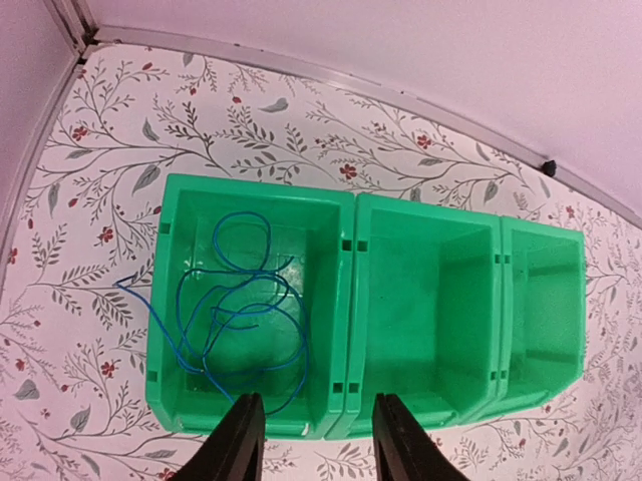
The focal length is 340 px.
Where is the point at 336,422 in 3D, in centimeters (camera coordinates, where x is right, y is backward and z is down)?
(1.2, -20.3, 12.3)

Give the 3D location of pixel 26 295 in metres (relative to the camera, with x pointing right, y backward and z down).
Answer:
(-0.261, -0.227, 0.053)

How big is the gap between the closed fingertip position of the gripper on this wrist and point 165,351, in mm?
129

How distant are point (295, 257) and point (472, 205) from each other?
0.194 meters

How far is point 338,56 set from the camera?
0.323 m

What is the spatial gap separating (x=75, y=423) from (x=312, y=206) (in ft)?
0.915

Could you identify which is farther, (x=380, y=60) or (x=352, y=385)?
(x=380, y=60)

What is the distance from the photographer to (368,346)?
28.1 centimetres

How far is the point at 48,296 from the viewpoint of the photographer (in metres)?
0.232

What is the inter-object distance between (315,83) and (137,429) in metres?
0.361

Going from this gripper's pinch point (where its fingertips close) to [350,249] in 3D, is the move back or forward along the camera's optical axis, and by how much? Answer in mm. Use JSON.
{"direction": "forward", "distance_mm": 118}

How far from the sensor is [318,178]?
0.301 m

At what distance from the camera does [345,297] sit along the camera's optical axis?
0.205 metres

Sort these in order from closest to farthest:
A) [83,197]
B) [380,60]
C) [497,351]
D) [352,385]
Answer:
[352,385] → [497,351] → [83,197] → [380,60]

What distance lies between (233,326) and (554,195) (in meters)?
0.404

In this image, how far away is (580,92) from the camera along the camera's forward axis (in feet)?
0.853

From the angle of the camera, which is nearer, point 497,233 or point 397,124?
point 497,233

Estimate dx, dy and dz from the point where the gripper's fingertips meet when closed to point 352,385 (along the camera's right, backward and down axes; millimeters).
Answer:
(21, -102, 40)

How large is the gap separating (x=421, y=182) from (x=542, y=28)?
0.622 ft

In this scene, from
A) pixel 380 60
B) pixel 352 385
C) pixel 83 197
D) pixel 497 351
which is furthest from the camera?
pixel 380 60

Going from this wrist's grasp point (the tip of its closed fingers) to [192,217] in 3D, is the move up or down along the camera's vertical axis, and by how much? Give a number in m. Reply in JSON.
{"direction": "up", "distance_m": 0.065}

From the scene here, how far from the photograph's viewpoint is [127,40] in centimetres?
30.0

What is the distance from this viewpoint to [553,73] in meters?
0.253

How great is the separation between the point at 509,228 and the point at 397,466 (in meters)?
0.225

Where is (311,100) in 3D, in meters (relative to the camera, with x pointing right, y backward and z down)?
(-0.006, -0.314, -0.131)

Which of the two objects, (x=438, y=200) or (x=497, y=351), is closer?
(x=497, y=351)

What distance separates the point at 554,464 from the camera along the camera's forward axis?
0.304 meters
